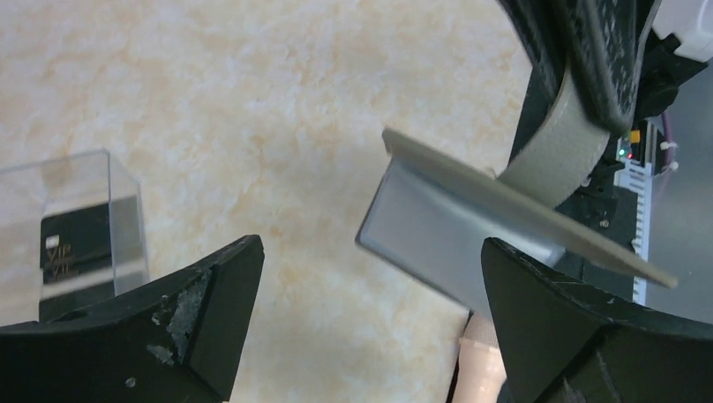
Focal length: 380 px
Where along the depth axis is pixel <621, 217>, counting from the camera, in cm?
41.0cm
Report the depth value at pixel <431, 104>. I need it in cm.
47.1cm
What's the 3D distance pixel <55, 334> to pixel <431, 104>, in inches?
18.1in
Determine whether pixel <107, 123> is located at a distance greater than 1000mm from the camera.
nope
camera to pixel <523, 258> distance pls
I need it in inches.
4.5in
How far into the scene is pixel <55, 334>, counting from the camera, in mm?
55mm
